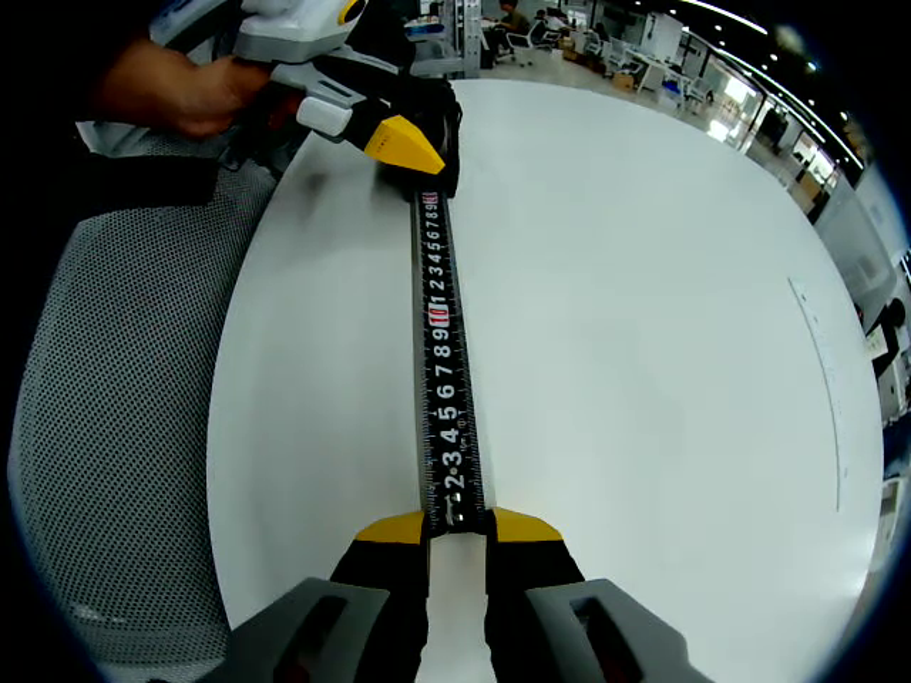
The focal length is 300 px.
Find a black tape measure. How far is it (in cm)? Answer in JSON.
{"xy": [450, 461], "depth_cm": 11.6}
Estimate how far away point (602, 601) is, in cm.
4.5
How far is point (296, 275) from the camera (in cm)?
17.8
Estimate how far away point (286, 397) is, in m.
0.148
